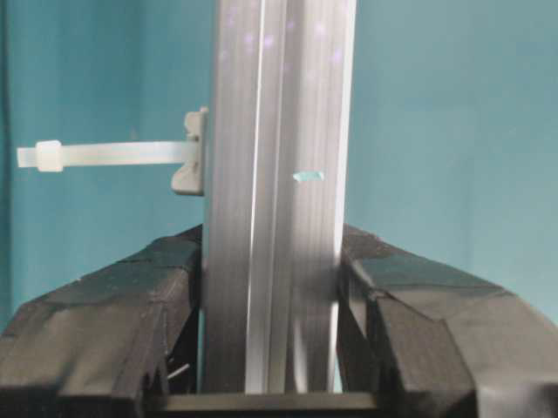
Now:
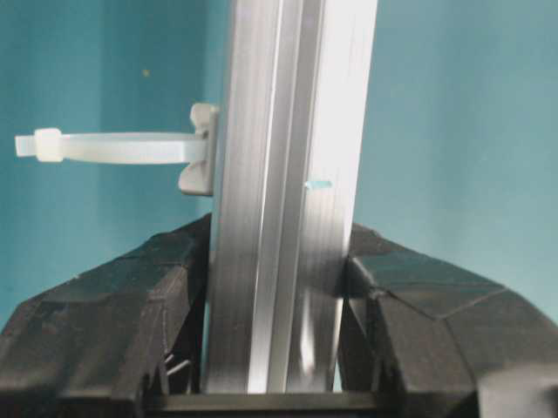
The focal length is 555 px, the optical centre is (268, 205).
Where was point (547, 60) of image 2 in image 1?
[424, 131]
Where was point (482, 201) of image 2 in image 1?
[391, 229]
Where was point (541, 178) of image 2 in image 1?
[431, 211]
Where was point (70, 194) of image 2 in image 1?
[104, 239]
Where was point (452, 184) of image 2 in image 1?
[369, 218]
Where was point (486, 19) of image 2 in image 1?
[379, 107]
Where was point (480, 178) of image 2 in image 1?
[388, 213]
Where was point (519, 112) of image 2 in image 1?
[409, 167]
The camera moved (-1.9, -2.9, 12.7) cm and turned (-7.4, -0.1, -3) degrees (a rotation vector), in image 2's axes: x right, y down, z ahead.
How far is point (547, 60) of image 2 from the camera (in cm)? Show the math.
Match in image 1: (424, 131)
Lens distortion: small
With the camera's turn undone = (424, 131) rotated by (7.4, 0.1, 3) degrees = (435, 65)
Shift in x = 435 - 547 = -112 px
Pixels from centre = 435 - 268 = 167 px
Depth = (focal length * move right - pixels from centre * move ahead) / shift = (555 * (-1.9) - 167 * 12.7) / (-112) = (-1054.5 - 2120.9) / (-112) = -3175.4 / (-112) = 28.4 cm
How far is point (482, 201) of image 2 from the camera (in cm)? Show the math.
Match in image 1: (391, 229)
Lens distortion: small
With the camera's turn undone = (391, 229) rotated by (7.4, 0.1, 3) degrees = (393, 164)
Shift in x = 393 - 482 = -89 px
Pixels from centre = 393 - 268 = 125 px
Depth = (focal length * move right - pixels from centre * move ahead) / shift = (555 * (-1.9) - 125 * 12.7) / (-89) = (-1054.5 - 1587.5) / (-89) = -2642 / (-89) = 29.7 cm
